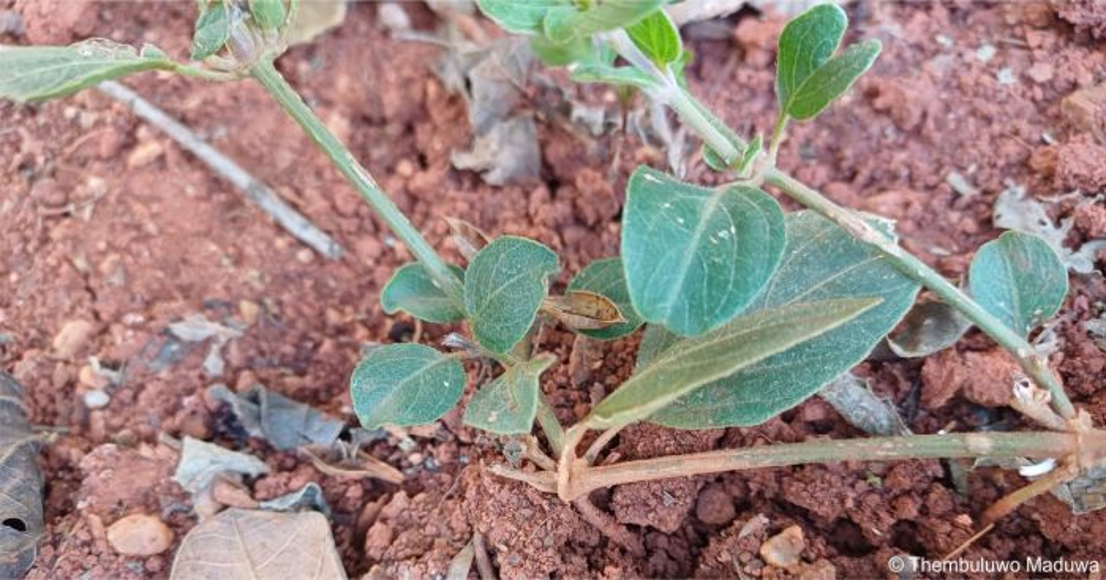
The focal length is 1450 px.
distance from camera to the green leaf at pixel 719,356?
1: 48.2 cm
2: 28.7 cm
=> 2: 28.7 cm
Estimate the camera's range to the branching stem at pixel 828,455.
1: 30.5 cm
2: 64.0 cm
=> 1: 30.5 cm
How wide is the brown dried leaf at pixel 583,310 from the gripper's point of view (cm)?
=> 0.9 cm.
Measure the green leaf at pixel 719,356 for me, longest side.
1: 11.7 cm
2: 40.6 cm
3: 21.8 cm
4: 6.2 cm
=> 4: 6.2 cm
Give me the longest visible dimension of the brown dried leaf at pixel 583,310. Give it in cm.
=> 1.9 cm.
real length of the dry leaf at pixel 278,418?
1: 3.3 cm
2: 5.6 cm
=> 1: 3.3 cm
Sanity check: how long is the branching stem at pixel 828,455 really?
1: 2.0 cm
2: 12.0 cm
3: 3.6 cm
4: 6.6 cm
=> 2: 12.0 cm
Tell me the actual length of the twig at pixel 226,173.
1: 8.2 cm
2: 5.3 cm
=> 1: 8.2 cm
